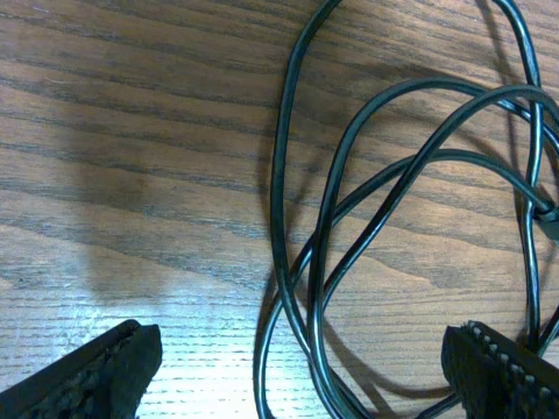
To grasp the small plug at 556,222, the jaws have to slide right.
The forward offset of the small plug at 556,222 from the gripper's fingertips along the gripper's pointing direction is 8.4cm.
